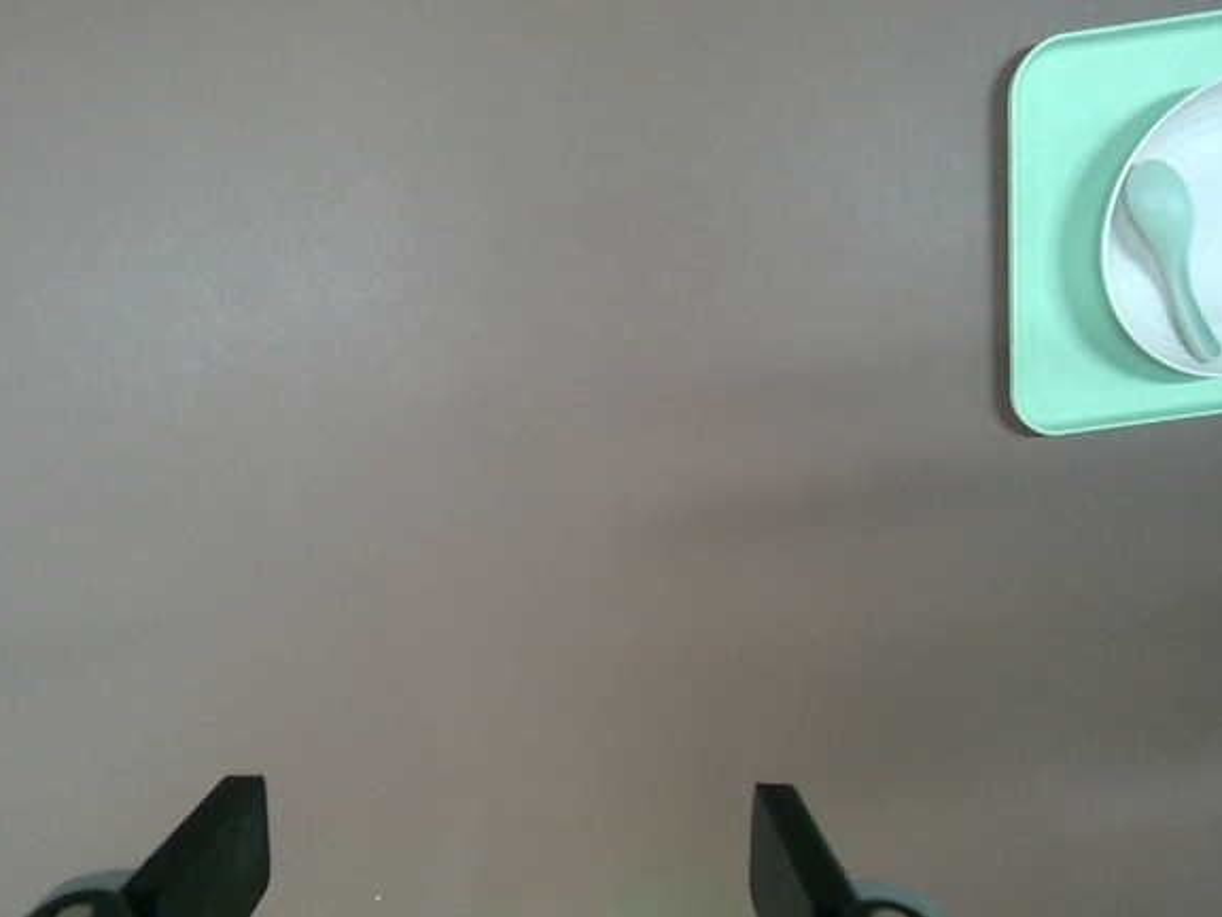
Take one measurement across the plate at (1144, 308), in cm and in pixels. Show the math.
Actual size ~ 16.7 cm
Opposite edges: (1167, 111), (1167, 366)
Apparent size = 366 - 111 = 255 px
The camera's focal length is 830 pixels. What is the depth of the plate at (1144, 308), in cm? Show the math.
Depth = focal length * actual size / apparent size = 830 * 16.7 / 255 = 54.4 cm
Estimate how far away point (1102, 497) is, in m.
0.613
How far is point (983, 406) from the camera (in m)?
0.597
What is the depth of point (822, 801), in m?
0.667
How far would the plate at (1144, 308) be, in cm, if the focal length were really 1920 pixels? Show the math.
Depth = focal length * actual size / apparent size = 1920 * 16.7 / 255 = 125.7 cm
